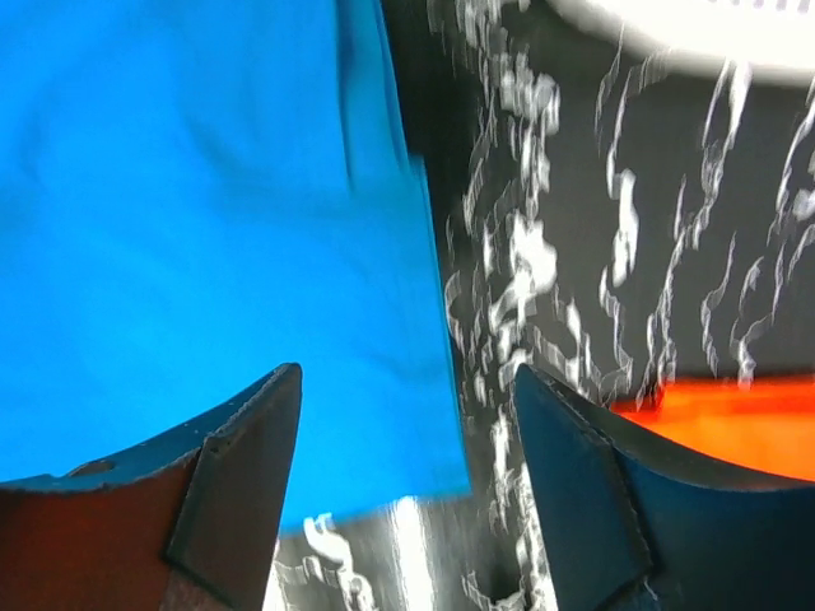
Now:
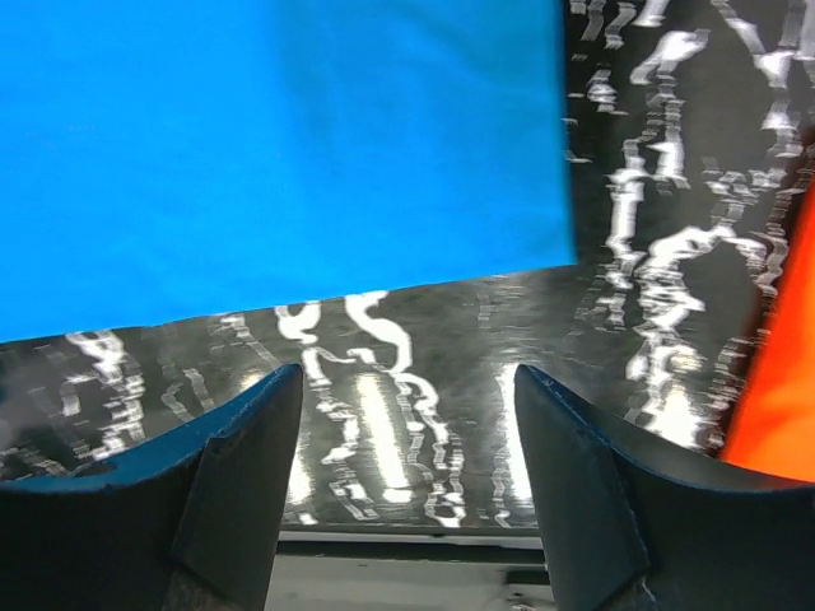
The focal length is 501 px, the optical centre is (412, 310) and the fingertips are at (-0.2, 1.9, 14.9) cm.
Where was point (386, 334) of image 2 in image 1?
[331, 548]
